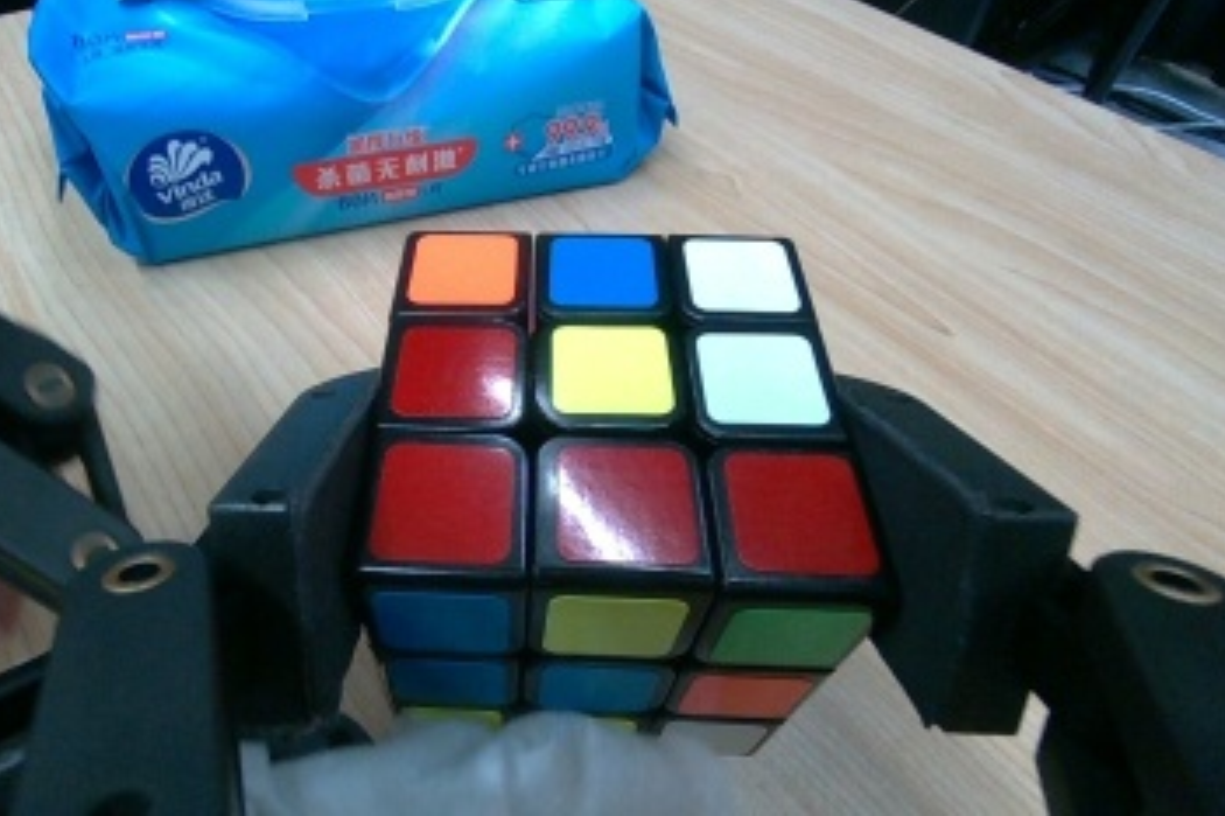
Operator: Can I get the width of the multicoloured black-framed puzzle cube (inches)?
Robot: 1.9 inches.
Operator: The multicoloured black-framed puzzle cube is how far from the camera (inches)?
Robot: 2.8 inches.
